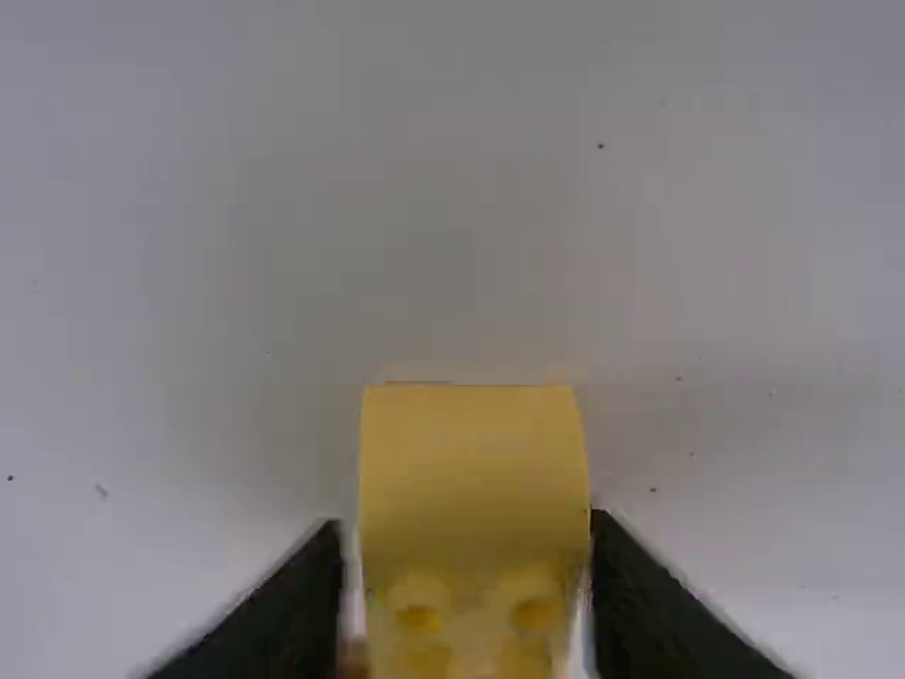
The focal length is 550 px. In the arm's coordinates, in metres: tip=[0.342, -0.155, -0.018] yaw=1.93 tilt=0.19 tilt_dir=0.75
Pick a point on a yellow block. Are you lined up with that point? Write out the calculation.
Yellow block: at (475, 467)
Where the gripper would land: (467, 545)
Offset right in the image ~ 0.001 m
Offset up in the image ~ 0.025 m
Image right, in the arm's axes = (cos(yaw), sin(yaw)) = (cos(1.93), sin(1.93)) = (-0.352, 0.936)
Image up, in the arm's axes = (-sin(yaw), cos(yaw)) = (-0.936, -0.352)
Move = offset right * image right + offset up * image up = 0.001 * (-0.352, 0.936) + 0.025 * (-0.936, -0.352) = (-0.024, -0.008) m
Goal = tip + move = (0.342, -0.155) + (-0.024, -0.008) = (0.318, -0.163) m
Length of the move = sqrt((-0.024)**2 + (-0.008)**2) = 0.025 m
Lined up (within 0.02 m)? 0.025 >= 0.02, so no
